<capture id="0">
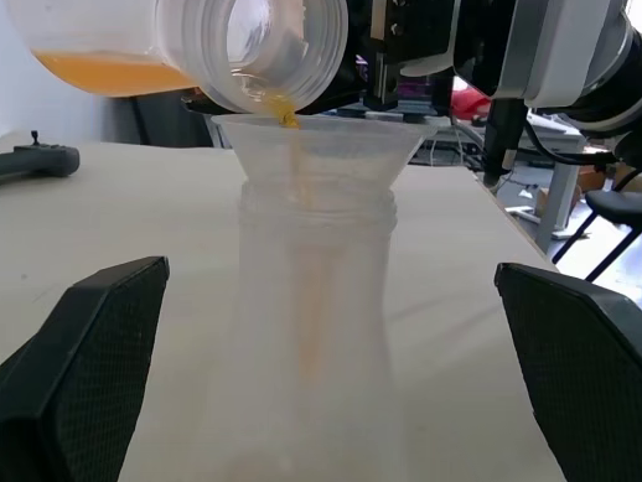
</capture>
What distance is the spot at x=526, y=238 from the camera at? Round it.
~20 inches
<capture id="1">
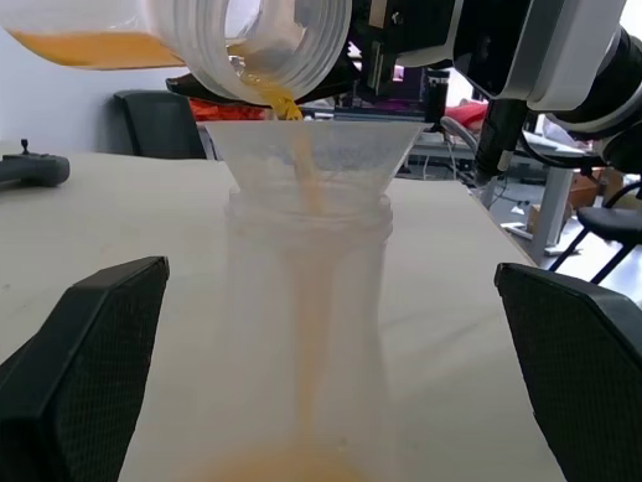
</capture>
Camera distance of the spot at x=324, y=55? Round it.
~6 inches
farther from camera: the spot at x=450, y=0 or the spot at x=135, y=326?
the spot at x=450, y=0
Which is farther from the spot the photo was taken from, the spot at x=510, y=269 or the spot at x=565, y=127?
the spot at x=565, y=127
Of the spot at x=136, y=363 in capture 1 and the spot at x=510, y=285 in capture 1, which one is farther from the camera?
the spot at x=510, y=285 in capture 1
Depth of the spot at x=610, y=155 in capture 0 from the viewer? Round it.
~13 inches
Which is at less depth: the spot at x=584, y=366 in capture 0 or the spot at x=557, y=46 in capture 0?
the spot at x=584, y=366 in capture 0
